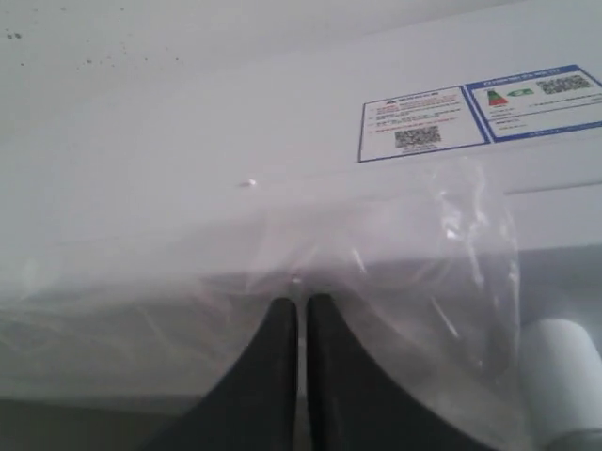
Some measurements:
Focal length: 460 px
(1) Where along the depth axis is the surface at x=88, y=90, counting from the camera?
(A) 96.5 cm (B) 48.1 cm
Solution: B
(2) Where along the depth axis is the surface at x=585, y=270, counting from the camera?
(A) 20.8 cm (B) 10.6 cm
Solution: B
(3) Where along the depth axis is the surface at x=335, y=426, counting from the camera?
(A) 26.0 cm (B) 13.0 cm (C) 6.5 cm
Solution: C
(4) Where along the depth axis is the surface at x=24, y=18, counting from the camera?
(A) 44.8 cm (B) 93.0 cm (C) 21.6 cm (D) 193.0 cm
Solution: A
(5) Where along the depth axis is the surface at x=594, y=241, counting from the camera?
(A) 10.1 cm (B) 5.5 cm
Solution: A
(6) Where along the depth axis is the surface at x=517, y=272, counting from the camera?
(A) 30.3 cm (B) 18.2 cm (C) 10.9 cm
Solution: C
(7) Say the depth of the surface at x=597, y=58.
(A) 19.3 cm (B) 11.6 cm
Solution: A
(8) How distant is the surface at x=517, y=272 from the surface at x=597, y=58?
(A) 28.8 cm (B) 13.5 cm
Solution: B
